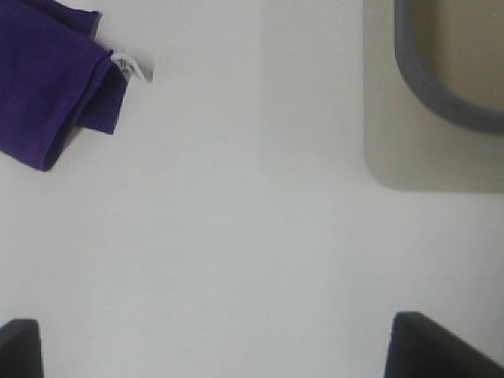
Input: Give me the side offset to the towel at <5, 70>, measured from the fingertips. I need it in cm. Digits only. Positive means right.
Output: -17.3
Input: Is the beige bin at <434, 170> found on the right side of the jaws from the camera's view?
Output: Yes.
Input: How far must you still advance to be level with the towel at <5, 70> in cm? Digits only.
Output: 40.9
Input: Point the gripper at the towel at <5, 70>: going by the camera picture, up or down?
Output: up
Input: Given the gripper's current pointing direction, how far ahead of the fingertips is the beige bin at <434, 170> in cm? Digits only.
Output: 25.2
